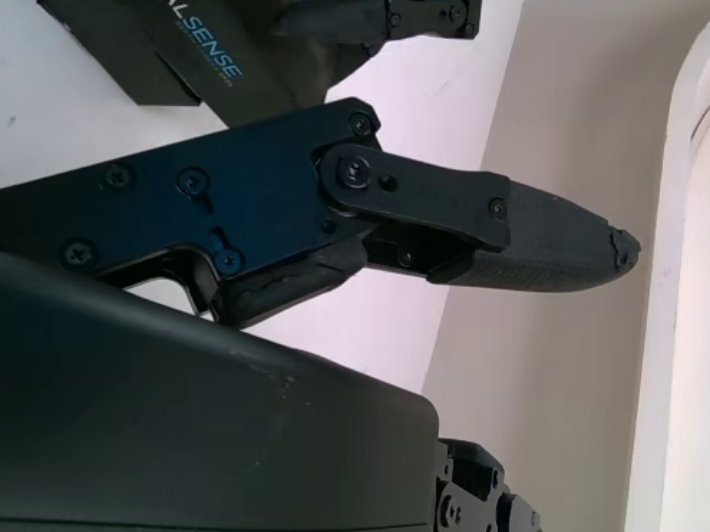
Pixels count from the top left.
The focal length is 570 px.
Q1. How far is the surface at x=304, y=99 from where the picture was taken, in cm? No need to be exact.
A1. approximately 24 cm

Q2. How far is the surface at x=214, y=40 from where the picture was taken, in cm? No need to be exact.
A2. approximately 21 cm

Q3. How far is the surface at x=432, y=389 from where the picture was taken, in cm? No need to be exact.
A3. approximately 66 cm

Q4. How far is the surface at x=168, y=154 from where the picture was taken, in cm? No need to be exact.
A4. approximately 8 cm

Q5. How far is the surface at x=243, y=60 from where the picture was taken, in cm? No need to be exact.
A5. approximately 22 cm

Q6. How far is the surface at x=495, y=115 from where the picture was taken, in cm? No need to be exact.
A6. approximately 79 cm

